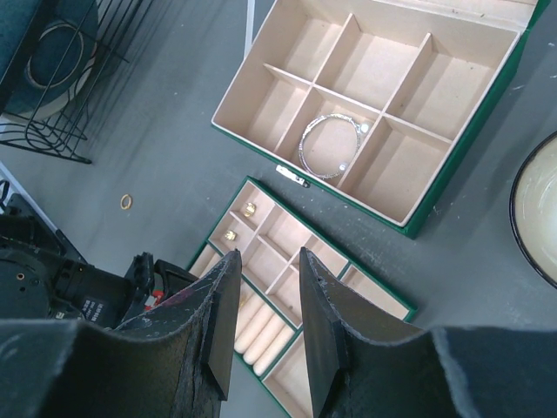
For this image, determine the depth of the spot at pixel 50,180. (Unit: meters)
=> 0.590 meters
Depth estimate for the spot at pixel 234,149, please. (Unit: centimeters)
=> 42.0 centimeters
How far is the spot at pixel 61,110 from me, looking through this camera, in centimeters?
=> 57.0 centimeters
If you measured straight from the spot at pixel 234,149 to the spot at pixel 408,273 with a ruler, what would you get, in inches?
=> 9.6 inches
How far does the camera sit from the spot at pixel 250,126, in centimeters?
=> 40.4 centimeters
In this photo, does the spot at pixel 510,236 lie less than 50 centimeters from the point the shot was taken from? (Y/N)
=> Y
